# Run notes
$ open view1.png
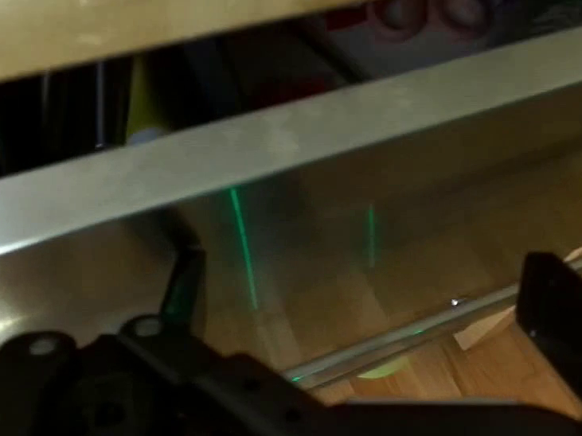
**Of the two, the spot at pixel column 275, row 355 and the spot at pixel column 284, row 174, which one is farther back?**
spot at pixel column 275, row 355

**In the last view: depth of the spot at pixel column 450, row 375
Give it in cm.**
106.2

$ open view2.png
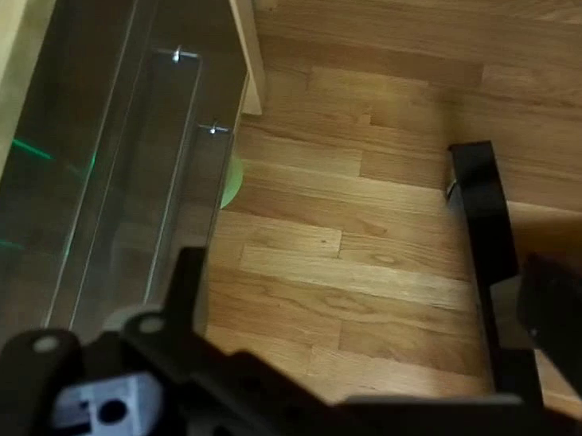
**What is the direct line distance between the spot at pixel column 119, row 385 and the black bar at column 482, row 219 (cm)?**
106.0

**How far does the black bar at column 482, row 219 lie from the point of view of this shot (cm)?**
110.0

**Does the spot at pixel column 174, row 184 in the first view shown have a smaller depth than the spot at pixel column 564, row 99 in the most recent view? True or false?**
True.

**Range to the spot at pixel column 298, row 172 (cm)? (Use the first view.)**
14.2

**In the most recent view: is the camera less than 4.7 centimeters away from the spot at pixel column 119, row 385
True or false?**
False.

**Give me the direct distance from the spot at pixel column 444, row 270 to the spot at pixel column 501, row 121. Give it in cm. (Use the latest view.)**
33.9

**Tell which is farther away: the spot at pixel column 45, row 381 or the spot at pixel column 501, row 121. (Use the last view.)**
spot at pixel column 501, row 121

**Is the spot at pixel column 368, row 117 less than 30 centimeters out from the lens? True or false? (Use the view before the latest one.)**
True.

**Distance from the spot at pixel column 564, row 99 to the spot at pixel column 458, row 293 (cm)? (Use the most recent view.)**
47.2

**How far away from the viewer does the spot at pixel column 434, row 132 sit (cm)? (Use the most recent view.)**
124.0

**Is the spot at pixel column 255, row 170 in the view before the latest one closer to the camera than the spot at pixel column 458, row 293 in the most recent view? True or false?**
True.

